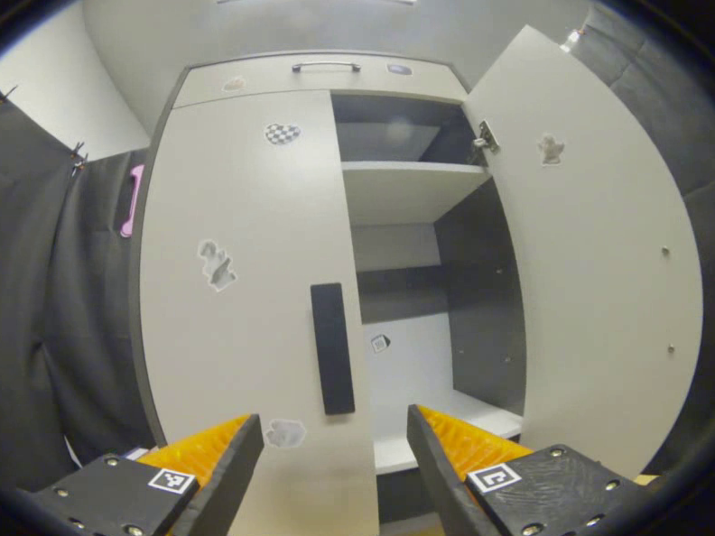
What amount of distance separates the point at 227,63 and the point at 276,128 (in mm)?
272

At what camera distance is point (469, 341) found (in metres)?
0.539

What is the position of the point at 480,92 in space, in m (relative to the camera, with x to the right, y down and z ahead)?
(0.208, -0.322, 0.358)

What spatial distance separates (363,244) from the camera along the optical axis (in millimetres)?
599

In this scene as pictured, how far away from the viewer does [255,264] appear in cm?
30.3

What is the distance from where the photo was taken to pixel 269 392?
0.898 feet

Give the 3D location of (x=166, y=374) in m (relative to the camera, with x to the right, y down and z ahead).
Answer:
(-0.216, 0.140, 0.257)

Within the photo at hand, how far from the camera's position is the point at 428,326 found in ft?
1.989

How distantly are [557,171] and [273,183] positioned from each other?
13.75 inches

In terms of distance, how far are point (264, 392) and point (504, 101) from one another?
1.761 feet

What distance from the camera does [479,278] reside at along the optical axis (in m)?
0.494

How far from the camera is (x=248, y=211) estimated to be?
0.315 m

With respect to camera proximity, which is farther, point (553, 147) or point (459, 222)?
point (459, 222)

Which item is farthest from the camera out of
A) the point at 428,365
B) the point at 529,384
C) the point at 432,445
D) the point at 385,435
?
the point at 428,365

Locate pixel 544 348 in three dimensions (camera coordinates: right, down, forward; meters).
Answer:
(0.259, 0.122, 0.321)

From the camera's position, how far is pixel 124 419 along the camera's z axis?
613 mm

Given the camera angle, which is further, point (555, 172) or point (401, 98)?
point (401, 98)

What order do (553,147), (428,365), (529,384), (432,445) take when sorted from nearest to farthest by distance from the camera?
(432,445)
(553,147)
(529,384)
(428,365)

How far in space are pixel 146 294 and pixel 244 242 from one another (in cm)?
14.1

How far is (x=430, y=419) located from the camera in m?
0.126

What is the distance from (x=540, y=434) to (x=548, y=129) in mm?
468

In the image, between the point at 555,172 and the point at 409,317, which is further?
the point at 409,317

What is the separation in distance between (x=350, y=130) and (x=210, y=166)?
30.5 centimetres
